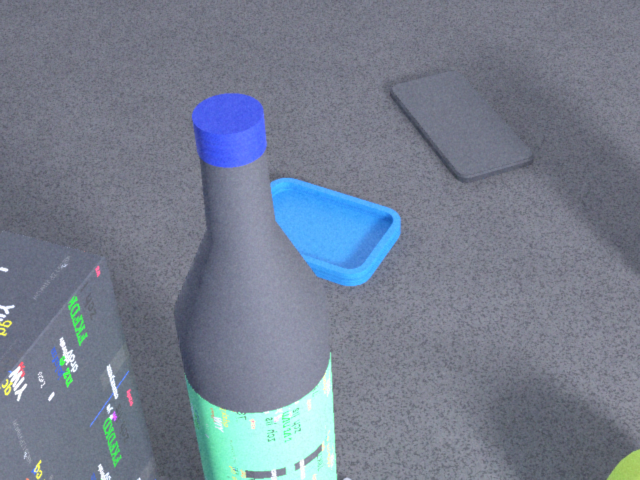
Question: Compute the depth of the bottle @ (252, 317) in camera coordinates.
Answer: 47.2 centimeters

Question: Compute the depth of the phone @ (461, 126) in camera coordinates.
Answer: 91.4 centimeters

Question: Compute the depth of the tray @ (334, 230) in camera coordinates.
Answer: 82.4 centimeters

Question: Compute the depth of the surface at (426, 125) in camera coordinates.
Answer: 91.7 centimeters

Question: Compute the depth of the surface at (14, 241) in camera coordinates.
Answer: 53.8 centimeters

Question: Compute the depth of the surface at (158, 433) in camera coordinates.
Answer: 68.4 centimeters

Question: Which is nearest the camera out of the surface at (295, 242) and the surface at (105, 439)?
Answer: The surface at (105, 439)

